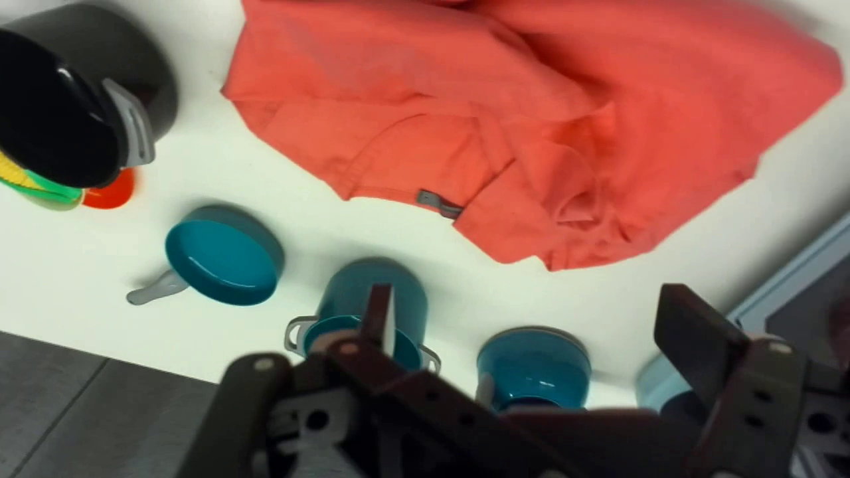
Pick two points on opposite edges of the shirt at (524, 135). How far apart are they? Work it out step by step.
Real size ~ 38.3 cm
Opposite edges: (256, 135), (785, 135)
Size in pixels = 785 - 256 = 529 px
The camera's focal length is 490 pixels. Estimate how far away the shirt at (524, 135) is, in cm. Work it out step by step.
Depth = focal length * real size / size in pixels = 490 * 38.3 / 529 = 35.5 cm
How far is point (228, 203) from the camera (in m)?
0.468
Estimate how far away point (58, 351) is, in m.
0.883
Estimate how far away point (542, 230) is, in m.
0.417
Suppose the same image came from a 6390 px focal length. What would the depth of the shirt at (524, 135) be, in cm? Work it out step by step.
Depth = focal length * real size / size in pixels = 6390 * 38.3 / 529 = 462.6 cm
